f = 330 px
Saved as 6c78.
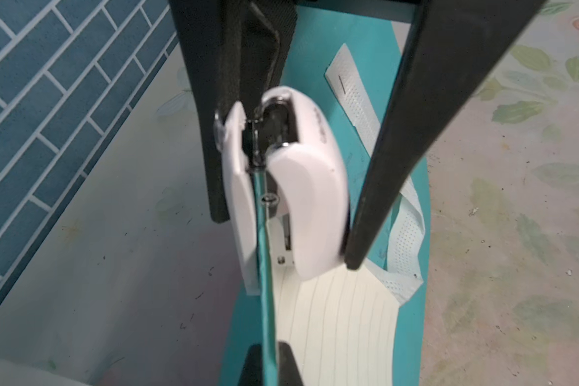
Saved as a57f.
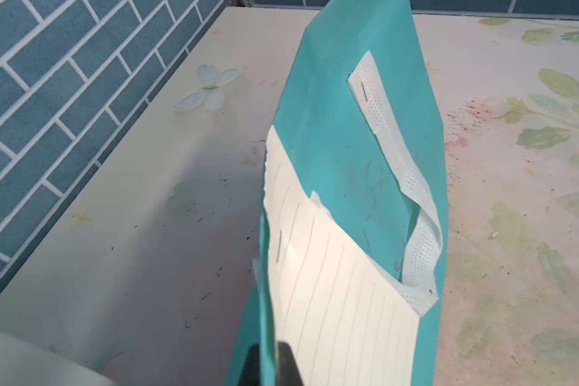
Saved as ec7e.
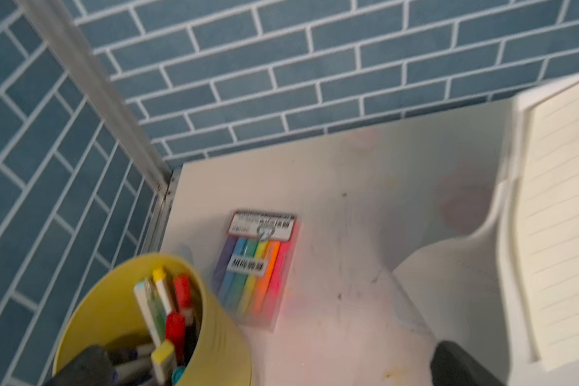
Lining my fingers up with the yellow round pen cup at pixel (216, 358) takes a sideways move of 0.04 meters to the left.
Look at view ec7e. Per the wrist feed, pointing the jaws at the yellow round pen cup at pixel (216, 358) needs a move down.
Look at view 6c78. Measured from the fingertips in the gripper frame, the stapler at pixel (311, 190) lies 0.01 meters to the right, 0.04 meters up and 0.01 meters forward.
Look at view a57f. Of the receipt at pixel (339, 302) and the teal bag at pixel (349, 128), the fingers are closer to the receipt.
